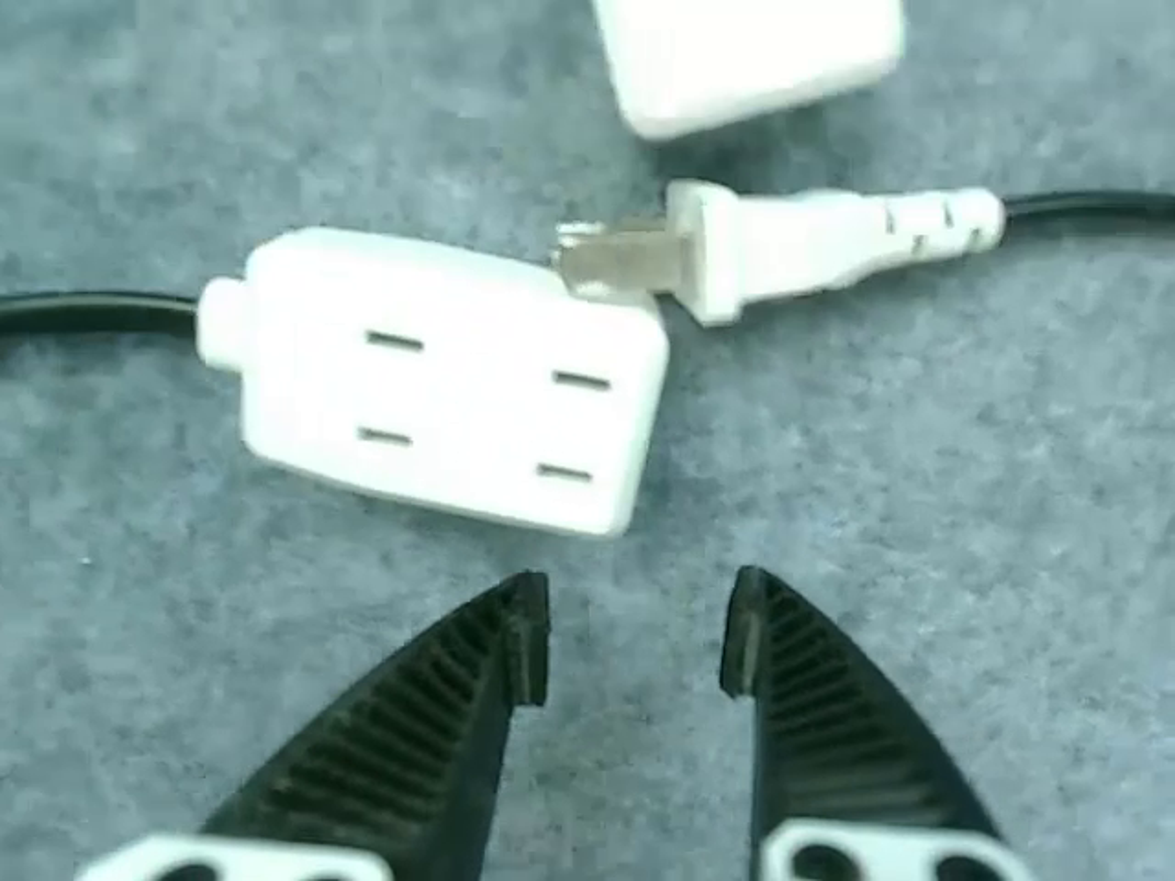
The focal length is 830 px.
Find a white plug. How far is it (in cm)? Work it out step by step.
Location: (430, 375)
Endpoints: (199, 324), (653, 422)
Apparent span = √((653 − 199)² + (422 − 324)²) = 464 px
Actual span ≈ 5.7 cm
Distance from the camera = focal length × actual span / apparent span = 830 × 5.7 / 464 = 10.2 cm
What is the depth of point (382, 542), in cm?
12.8
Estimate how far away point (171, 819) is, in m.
0.149
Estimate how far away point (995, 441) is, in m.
0.121
